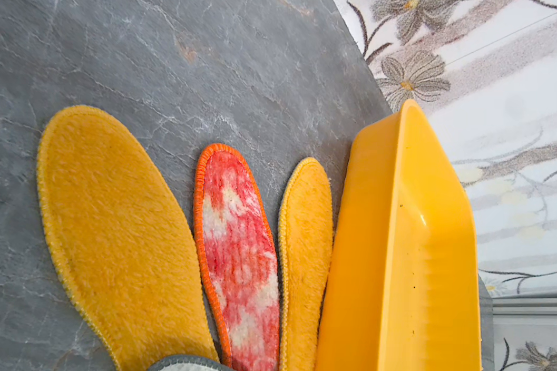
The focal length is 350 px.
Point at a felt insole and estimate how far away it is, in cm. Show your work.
Pixel: (115, 223)
Edge pixels: (55, 265), (185, 217)
Apparent size = sqrt((185 - 55)^2 + (265 - 217)^2) = 139 px
Actual size: about 7.8 cm
Depth = focal length * actual size / apparent size = 350 * 7.8 / 139 = 19.6 cm
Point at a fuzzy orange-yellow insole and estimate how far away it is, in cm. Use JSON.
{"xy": [305, 212], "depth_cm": 31.8}
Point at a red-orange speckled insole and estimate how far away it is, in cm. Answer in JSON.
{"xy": [238, 264], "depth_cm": 25.0}
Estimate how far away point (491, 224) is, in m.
0.69
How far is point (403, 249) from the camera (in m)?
0.47
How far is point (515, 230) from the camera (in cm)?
68.0
